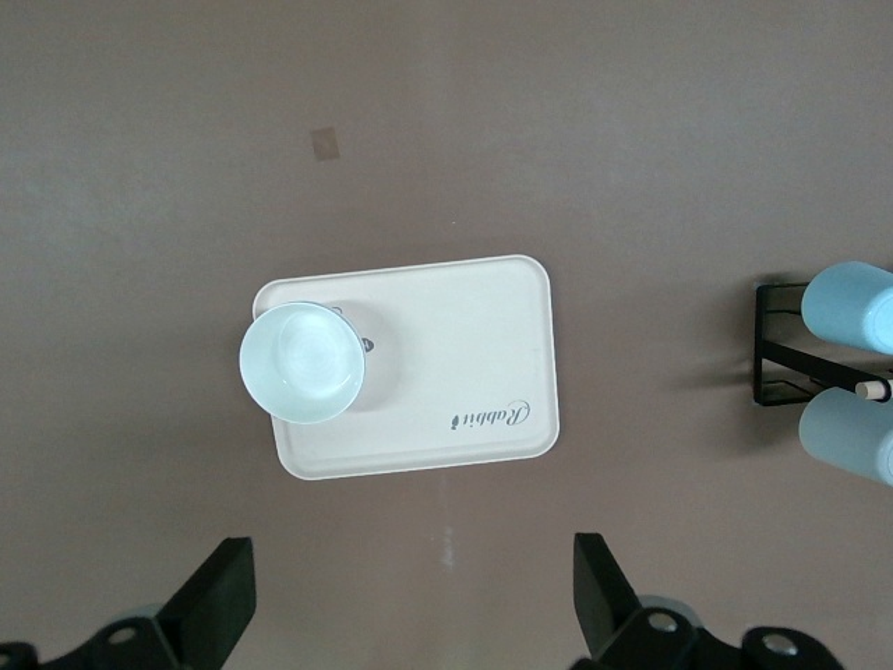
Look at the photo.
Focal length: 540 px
Operator: Would you mind estimating how wide the pale cup at (303, 363) is?
a) 12 centimetres
b) 6 centimetres
Robot: a
Operator: Is the tray or is the light blue cup at (851, 302) the farther one from the camera?
a) the tray
b) the light blue cup
Robot: a
Operator: Where along the depth axis is the pale cup at (303, 363), counting from the camera?
a) 12 centimetres
b) 26 centimetres
c) 55 centimetres
Robot: c
